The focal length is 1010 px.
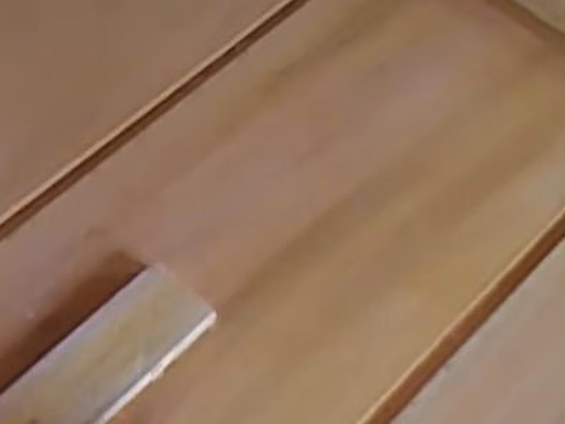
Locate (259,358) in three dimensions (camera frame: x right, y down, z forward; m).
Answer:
(-0.012, 0.074, 0.512)

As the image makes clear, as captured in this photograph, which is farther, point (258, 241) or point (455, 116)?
point (455, 116)

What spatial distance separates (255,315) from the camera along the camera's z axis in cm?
52.4

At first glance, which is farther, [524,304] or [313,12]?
[313,12]

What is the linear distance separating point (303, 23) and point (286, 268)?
6.97 inches

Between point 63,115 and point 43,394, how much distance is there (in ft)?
0.598

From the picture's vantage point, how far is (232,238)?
54.2 centimetres

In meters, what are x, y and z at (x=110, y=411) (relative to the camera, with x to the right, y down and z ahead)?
(-0.082, 0.095, 0.476)

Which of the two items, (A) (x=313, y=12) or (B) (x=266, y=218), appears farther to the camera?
(A) (x=313, y=12)

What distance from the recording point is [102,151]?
573mm

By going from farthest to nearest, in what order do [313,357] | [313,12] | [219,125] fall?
[313,12] > [219,125] > [313,357]

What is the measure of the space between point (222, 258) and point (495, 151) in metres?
0.172

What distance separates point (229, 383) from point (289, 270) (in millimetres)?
72

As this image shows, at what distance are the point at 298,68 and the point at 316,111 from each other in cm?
3.7

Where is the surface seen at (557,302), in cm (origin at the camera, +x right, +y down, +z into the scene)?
(14.2, 4.8, 54.5)

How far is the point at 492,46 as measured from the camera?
0.631 metres

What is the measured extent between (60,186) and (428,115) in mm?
215

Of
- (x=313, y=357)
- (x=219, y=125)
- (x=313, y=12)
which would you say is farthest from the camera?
(x=313, y=12)

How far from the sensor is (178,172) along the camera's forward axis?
555 millimetres

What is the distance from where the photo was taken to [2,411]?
472mm

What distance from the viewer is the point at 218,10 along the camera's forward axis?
626 mm

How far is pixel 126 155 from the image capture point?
565 millimetres

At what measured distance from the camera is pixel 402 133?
1.926 ft
